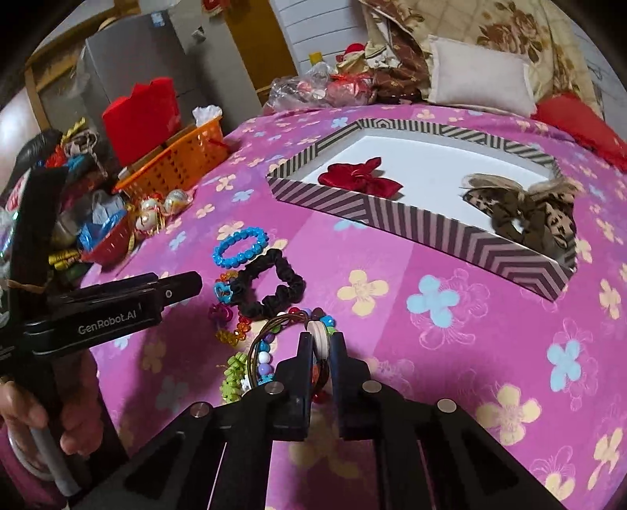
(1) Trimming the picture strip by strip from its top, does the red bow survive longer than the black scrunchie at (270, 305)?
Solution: No
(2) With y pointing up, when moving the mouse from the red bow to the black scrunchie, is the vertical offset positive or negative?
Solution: Negative
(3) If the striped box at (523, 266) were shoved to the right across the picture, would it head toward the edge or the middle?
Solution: The edge
